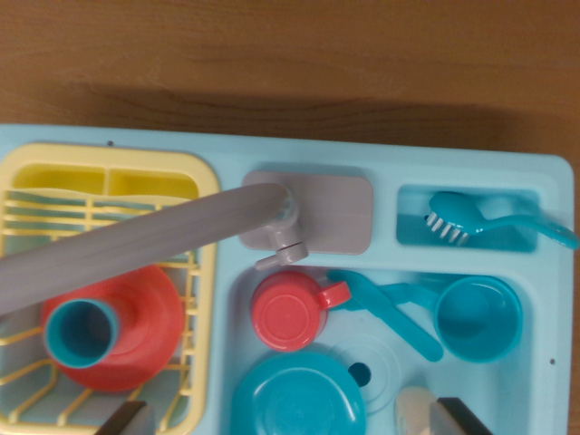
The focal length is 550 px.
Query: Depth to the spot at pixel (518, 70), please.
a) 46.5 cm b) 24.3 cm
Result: a) 46.5 cm
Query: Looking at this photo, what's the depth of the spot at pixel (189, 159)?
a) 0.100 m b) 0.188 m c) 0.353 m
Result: c) 0.353 m
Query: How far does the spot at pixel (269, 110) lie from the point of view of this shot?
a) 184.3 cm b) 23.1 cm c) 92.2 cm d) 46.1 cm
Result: d) 46.1 cm
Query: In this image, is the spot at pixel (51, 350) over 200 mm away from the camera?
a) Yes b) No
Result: a) Yes
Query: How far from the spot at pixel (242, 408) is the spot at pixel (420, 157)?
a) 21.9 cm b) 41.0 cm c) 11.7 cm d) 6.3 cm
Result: a) 21.9 cm
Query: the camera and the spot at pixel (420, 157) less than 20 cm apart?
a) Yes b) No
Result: b) No
